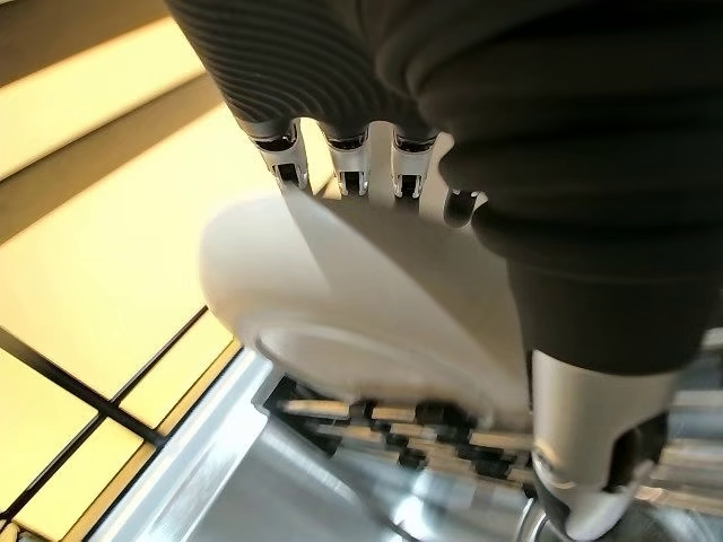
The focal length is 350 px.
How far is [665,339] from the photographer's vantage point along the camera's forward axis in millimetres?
61

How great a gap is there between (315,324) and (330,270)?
29 millimetres

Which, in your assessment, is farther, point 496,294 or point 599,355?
point 496,294

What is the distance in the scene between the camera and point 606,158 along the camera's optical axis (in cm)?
4.9

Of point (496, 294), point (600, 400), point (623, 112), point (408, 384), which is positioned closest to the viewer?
point (623, 112)

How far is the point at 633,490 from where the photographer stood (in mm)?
90

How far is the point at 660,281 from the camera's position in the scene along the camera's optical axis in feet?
0.18

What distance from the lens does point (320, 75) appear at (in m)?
0.07

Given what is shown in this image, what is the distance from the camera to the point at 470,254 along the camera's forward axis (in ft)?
0.38

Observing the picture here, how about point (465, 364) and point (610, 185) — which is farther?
point (465, 364)

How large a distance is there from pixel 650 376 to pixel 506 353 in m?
0.05

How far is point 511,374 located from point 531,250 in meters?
0.08

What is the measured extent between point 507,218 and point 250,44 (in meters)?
0.06

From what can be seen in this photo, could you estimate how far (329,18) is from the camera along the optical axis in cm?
6.0

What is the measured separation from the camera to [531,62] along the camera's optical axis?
4.6 cm

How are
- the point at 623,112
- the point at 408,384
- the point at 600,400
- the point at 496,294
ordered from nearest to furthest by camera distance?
the point at 623,112 < the point at 600,400 < the point at 496,294 < the point at 408,384

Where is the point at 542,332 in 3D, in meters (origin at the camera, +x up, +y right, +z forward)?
(-0.008, 0.035, 0.071)

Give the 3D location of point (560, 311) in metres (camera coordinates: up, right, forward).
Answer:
(-0.004, 0.035, 0.065)

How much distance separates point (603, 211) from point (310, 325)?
0.12 meters

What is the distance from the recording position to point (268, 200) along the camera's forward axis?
0.13 metres

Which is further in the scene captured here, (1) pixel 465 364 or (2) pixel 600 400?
(1) pixel 465 364

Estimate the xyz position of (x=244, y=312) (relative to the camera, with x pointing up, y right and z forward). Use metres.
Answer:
(-0.009, -0.057, 0.162)

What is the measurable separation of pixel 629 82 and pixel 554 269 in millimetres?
28
